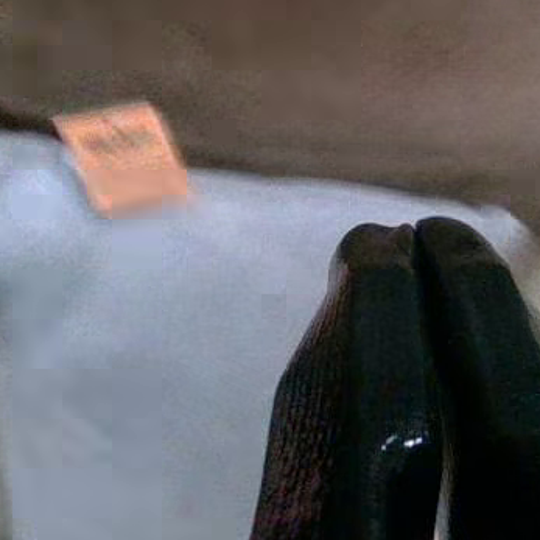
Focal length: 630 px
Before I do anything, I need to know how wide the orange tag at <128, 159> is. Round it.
about 0.04 metres
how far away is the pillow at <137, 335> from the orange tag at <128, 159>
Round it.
about 0.08 metres
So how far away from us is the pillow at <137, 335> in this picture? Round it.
about 0.27 metres
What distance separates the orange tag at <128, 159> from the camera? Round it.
about 0.28 metres
